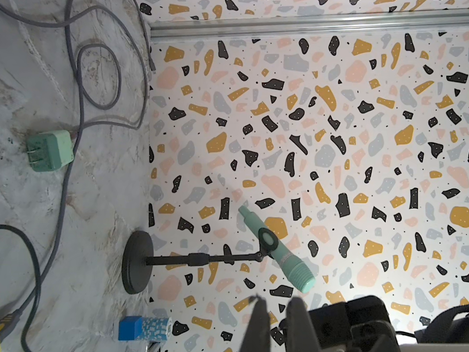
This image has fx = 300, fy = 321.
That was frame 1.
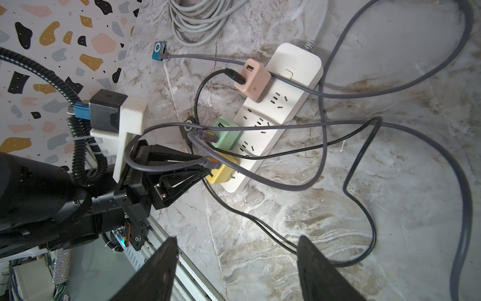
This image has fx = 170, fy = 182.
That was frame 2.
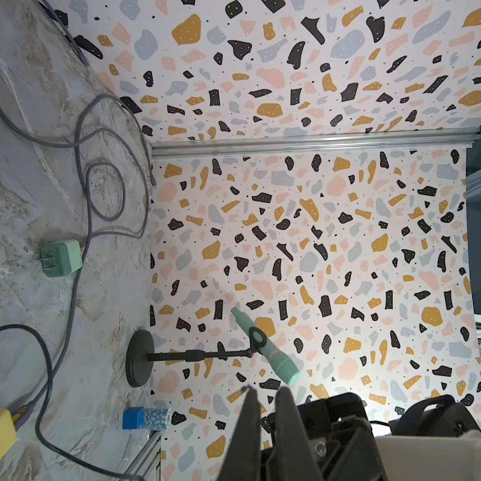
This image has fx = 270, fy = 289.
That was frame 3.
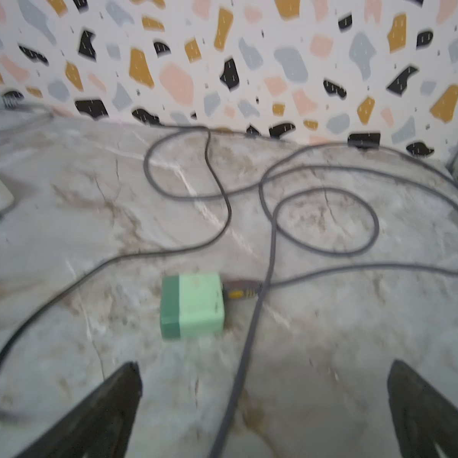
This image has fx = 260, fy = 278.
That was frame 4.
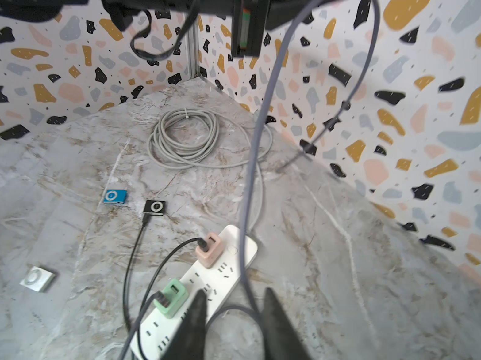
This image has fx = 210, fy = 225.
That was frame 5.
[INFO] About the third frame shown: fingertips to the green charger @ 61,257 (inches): 15
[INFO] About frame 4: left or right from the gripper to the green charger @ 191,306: left
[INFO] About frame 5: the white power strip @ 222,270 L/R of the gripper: left
